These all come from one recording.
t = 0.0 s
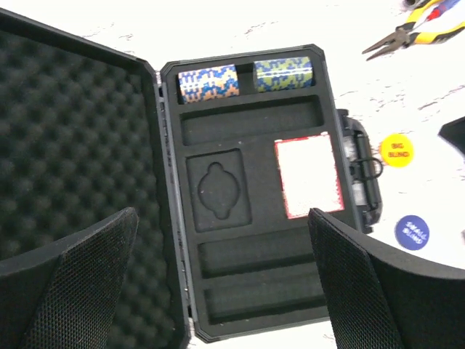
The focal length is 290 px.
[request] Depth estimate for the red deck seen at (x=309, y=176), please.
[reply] ~13.0 inches.
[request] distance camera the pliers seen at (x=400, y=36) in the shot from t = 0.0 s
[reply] ~16.2 inches.
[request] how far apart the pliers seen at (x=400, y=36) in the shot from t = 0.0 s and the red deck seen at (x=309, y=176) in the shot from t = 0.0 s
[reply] ~10.6 inches.
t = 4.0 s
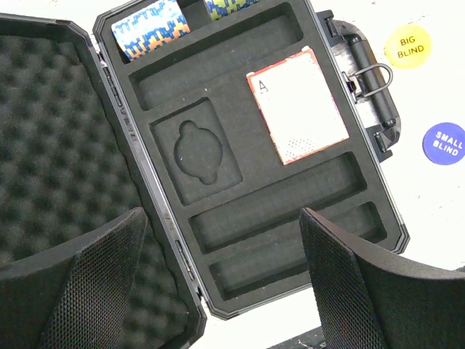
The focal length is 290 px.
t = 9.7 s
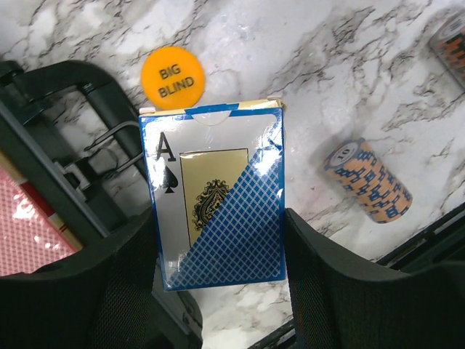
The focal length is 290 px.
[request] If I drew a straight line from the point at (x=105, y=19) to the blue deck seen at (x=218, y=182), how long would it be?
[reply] ~6.6 inches.
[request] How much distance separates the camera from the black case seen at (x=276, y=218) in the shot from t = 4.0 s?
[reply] ~11.7 inches.
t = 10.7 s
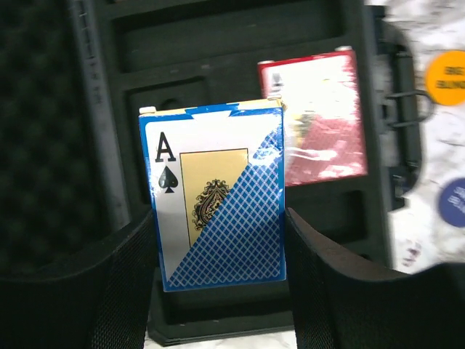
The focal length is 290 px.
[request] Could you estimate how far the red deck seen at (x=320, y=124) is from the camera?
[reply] ~8.1 inches.
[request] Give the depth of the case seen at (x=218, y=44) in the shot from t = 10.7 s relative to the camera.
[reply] ~9.1 inches.
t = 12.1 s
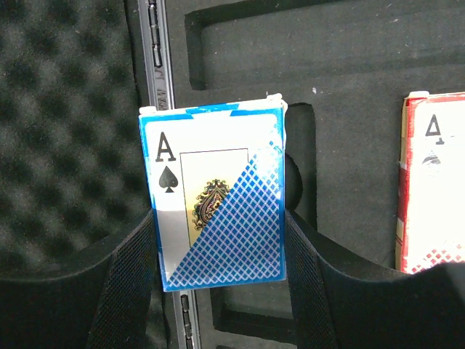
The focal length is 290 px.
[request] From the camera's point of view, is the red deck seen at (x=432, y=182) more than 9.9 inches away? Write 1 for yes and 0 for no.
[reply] 0
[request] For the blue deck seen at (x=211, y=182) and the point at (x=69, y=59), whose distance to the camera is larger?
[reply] The point at (x=69, y=59).
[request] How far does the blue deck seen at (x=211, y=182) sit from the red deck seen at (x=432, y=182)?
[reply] ~3.9 inches.
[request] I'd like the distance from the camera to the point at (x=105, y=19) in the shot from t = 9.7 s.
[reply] ~8.3 inches.
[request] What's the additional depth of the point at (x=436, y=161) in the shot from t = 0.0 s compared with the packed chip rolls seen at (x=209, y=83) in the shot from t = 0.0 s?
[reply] ~2.7 inches.
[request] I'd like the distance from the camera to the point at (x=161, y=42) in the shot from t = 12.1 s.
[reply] ~6.3 inches.
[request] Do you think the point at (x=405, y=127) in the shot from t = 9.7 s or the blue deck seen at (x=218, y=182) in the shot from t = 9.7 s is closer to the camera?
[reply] The blue deck seen at (x=218, y=182) in the shot from t = 9.7 s.
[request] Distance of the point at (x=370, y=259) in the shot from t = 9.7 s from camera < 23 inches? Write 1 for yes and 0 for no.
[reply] 1
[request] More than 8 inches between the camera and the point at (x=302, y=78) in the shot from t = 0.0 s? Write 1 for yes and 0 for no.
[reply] 1
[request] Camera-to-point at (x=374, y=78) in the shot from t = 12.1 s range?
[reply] ~5.2 inches.
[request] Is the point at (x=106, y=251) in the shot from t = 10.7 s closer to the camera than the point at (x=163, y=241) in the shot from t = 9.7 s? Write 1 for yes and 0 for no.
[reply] 1
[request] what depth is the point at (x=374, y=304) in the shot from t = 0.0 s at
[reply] ~3.2 inches.
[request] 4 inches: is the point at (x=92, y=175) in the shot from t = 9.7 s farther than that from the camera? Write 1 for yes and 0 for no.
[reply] 1
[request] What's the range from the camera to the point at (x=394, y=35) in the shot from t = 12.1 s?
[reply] ~5.7 inches.
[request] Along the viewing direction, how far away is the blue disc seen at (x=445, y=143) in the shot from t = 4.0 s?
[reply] ~12.3 inches.
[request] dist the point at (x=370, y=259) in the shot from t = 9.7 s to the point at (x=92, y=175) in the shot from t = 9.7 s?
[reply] ~10.4 inches.
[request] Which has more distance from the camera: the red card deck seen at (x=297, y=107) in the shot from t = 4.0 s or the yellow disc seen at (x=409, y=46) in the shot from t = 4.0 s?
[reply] The yellow disc.
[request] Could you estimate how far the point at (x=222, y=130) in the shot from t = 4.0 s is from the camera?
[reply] ~11.4 inches.
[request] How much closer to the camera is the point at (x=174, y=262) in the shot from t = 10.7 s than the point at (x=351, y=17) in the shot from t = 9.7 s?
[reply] 3.5 inches.
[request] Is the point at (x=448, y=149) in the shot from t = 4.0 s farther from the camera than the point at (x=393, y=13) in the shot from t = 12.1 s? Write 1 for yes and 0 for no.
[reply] 1
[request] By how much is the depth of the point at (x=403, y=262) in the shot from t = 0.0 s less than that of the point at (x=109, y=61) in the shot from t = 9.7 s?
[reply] 5.5 inches.
